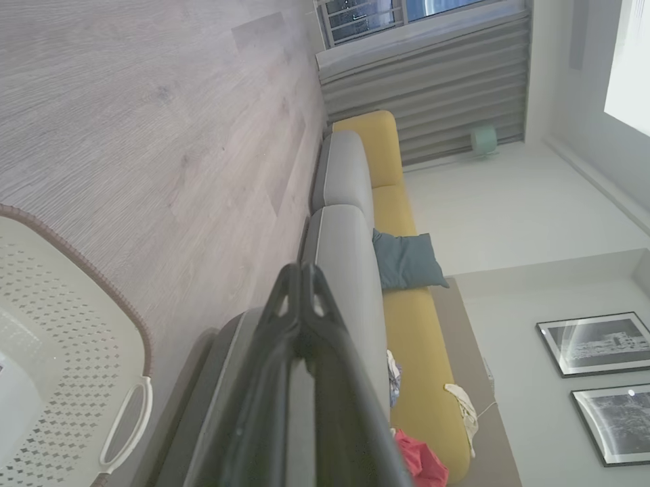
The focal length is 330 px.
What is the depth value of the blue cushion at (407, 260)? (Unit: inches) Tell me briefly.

The z-distance from the camera to the blue cushion at (407, 260) is 84.0 in.

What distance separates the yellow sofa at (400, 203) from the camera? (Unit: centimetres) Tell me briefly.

Seen from the camera, the yellow sofa at (400, 203) lies at a depth of 287.5 cm.

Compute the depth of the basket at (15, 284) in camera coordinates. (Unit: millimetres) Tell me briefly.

Along the camera's viewing axis, the basket at (15, 284) is 368 mm out.

